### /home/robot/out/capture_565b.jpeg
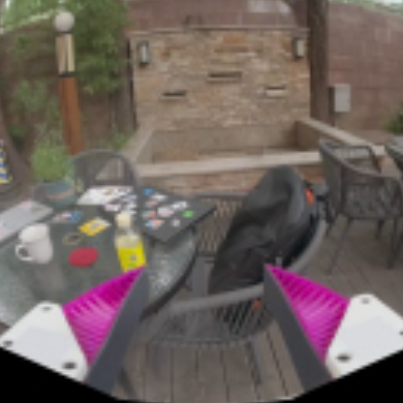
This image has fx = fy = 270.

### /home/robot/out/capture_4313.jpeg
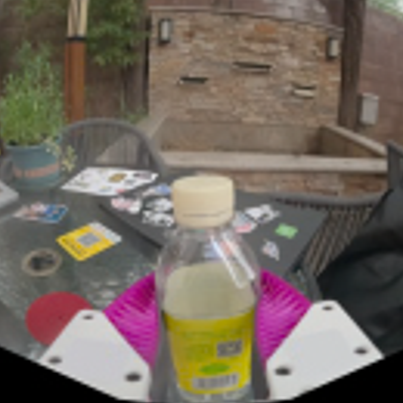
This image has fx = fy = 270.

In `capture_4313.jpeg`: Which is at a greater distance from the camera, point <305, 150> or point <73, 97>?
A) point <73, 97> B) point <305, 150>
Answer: B
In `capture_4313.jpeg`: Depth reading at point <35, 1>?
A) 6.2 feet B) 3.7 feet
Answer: A
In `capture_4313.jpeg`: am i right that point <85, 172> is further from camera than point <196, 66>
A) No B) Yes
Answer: A
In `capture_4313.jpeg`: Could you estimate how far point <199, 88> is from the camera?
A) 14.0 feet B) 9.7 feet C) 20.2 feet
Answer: B
